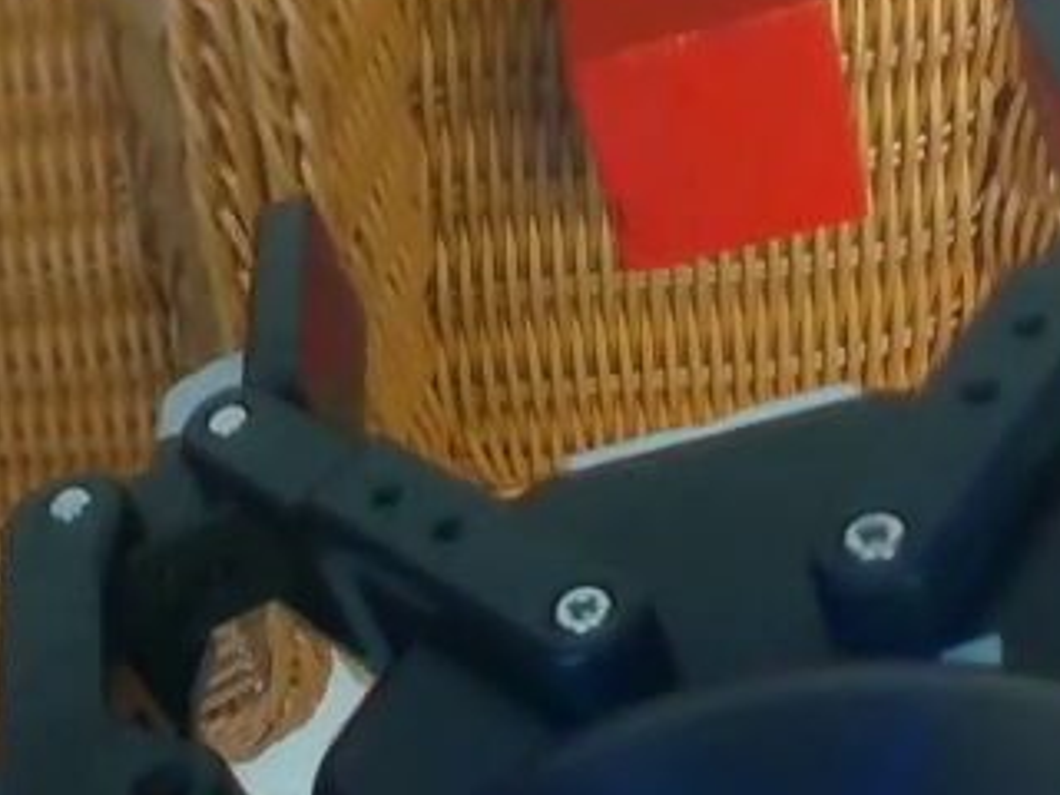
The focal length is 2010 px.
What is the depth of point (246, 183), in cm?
39.8
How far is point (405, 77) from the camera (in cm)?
43.6
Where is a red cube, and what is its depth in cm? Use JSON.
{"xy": [713, 84], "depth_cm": 38.3}
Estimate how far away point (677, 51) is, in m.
0.379
